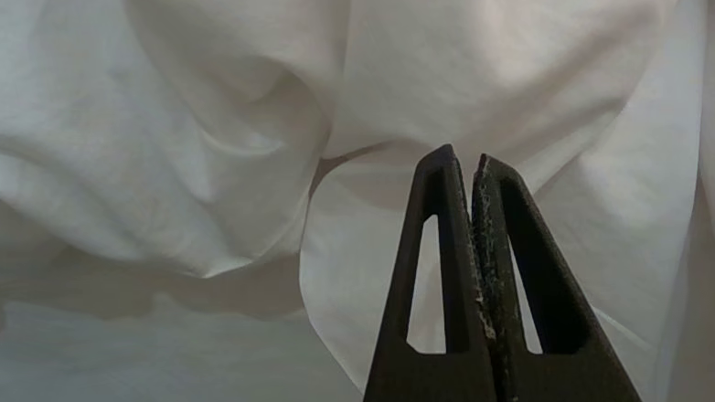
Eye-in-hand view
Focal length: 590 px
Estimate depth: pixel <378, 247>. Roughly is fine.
Pixel <378, 247> sits about 8 inches away.

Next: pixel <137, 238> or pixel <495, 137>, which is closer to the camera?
Pixel <495, 137> is closer.

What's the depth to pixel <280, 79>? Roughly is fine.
Depth: 6 inches.

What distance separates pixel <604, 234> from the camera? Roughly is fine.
Estimated at 7 inches.

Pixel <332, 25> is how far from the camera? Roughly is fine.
Roughly 6 inches from the viewpoint.

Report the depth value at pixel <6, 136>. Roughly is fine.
Depth: 7 inches.

